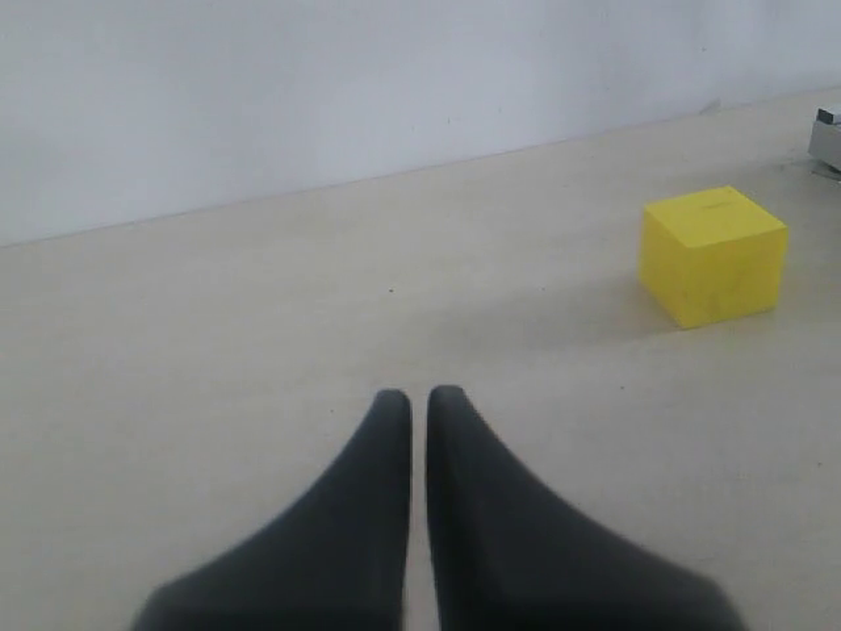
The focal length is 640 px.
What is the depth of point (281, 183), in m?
0.666
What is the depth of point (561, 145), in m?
0.660
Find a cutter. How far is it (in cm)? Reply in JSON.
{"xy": [829, 133], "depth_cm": 52.9}
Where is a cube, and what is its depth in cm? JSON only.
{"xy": [711, 254], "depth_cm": 36.6}
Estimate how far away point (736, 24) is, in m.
0.629
